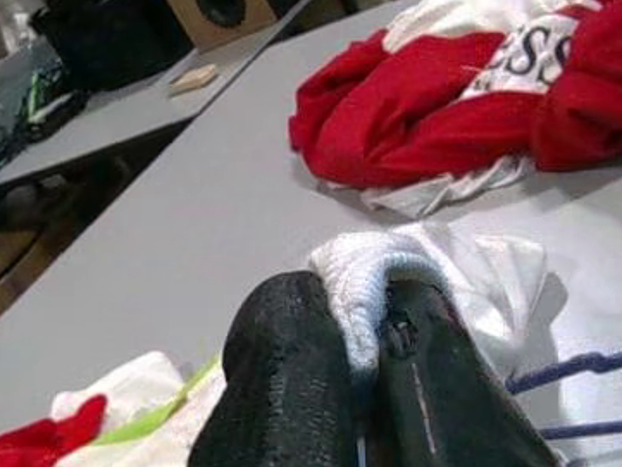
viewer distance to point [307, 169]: 69.3cm
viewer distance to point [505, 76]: 51.4cm
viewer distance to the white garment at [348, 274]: 8.4cm
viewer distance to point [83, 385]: 56.5cm
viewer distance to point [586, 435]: 30.9cm
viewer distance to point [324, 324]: 7.6cm
